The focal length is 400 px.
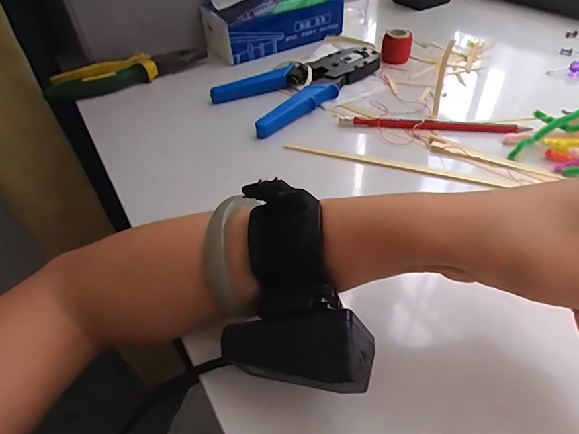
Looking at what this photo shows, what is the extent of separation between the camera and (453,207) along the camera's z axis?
0.516 feet

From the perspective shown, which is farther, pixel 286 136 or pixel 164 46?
pixel 164 46

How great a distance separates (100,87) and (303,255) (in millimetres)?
404

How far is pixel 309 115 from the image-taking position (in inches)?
16.09

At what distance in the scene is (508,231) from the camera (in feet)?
0.494

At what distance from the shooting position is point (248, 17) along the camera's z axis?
0.507 metres

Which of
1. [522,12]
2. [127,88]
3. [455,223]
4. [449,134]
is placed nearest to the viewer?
[455,223]

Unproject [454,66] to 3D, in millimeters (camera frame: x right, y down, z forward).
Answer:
(193, -175, 467)

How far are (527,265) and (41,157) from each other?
755mm

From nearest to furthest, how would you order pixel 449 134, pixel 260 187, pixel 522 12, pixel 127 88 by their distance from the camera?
pixel 260 187, pixel 449 134, pixel 127 88, pixel 522 12

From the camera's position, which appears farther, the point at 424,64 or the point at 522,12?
the point at 522,12

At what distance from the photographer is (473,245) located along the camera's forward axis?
0.154 m

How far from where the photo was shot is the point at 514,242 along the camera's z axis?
0.150 meters

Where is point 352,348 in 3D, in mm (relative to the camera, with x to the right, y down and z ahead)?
(26, 55, 167)

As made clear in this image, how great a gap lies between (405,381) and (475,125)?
268mm

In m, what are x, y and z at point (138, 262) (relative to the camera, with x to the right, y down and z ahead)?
(-0.076, 0.023, 0.203)

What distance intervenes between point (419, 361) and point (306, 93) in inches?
11.53

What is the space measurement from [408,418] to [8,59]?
557mm

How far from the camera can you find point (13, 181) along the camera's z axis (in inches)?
29.95

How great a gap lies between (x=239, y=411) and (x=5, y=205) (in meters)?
0.868

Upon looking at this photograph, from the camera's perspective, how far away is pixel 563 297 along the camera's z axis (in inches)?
5.91

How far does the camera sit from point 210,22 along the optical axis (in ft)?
1.749

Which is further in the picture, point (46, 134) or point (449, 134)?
point (46, 134)
